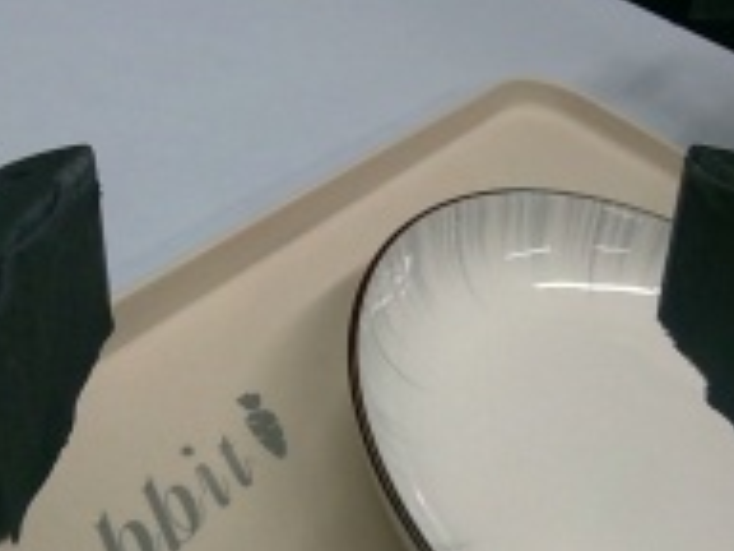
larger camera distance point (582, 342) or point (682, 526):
point (582, 342)
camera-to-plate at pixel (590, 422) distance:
25.1 centimetres
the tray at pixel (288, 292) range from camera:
25.0 centimetres
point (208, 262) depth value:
23.6 centimetres
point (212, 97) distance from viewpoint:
32.3 centimetres
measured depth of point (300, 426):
21.5 centimetres
